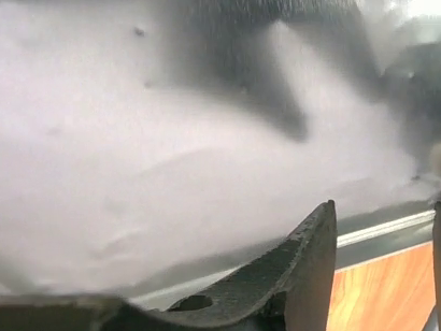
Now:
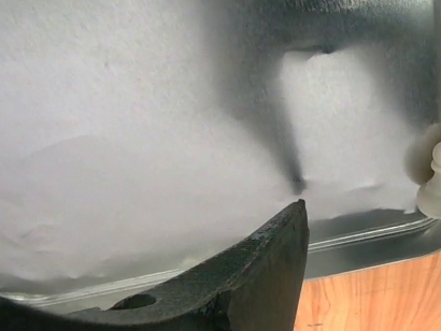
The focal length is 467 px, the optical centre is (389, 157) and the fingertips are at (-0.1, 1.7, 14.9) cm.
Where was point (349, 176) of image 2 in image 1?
[394, 174]
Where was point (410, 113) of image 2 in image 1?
out of view
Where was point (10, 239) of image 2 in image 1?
[95, 248]
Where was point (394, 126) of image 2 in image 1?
[433, 132]
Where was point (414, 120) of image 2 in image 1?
out of view
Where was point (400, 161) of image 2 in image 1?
[432, 160]
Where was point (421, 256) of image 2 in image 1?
[426, 242]
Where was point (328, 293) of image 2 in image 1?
[346, 283]
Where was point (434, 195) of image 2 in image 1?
out of view
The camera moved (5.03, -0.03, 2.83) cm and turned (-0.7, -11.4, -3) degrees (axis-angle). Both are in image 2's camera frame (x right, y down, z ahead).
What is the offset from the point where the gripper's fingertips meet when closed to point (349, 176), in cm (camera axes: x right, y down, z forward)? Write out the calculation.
Match in image 1: (394, 174)
Lens distortion: small
Without the rotation = (394, 174) rotated by (0.7, 11.4, 3) degrees = (488, 171)
Parallax in x = 488 - 349 = 139 px
Pixels from centre = 488 - 389 = 99 px
Depth = (focal length * move right - pixels from centre * move ahead) / parallax = (467 * 5.03 - 99 * 2.83) / 139 = (2349.01 - 280.17) / 139 = 2068.84 / 139 = 14.9 cm
Right of the camera = (x - centre x) * depth / focal length = (349 - 389) * 14.9 / 467 = -1.3 cm
Down from the camera = (y - centre y) * depth / focal length = (176 - 157) * 14.9 / 467 = 0.6 cm
From the fingertips = (right, down, depth) - fingertips = (-1.3, 0.6, 14.9) - (-0.1, 1.7, 14.9) = (-1.2, -1.1, 0.0) cm
Between the fingers? maybe
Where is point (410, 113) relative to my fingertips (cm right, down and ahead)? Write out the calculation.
Match in image 1: out of view, so can't triangulate
Estimated depth: about 13.5 cm
Right of the camera = (x - centre x) * depth / focal length = (410 - 389) * 13.5 / 467 = 0.6 cm
Down from the camera = (y - centre y) * depth / focal length = (113 - 157) * 13.5 / 467 = -1.3 cm
From the fingertips = (right, down, depth) - fingertips = (0.6, -1.3, 13.5) - (-0.1, 1.7, 14.9) = (0.7, -3.0, -1.4) cm
Between the fingers? no
